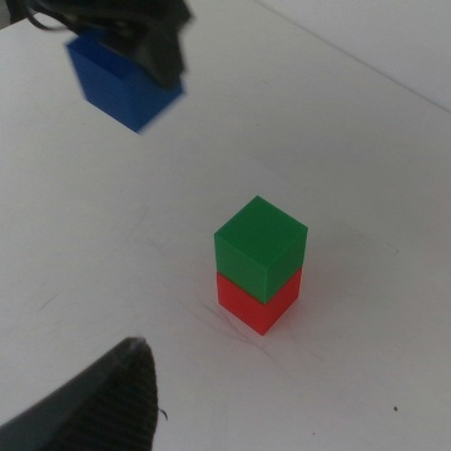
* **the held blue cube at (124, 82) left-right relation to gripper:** left
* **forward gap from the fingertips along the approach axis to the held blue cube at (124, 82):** 23 centimetres
